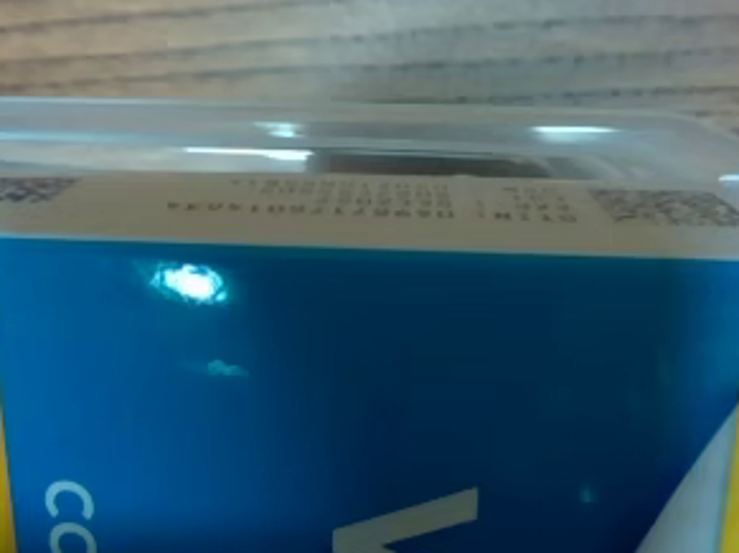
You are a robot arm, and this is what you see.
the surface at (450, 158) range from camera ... 0.21 metres
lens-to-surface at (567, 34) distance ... 0.20 metres
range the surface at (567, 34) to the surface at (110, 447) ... 0.17 metres
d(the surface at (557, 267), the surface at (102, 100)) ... 0.18 metres
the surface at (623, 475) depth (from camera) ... 0.06 metres
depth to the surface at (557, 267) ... 0.06 metres
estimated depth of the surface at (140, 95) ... 0.21 metres
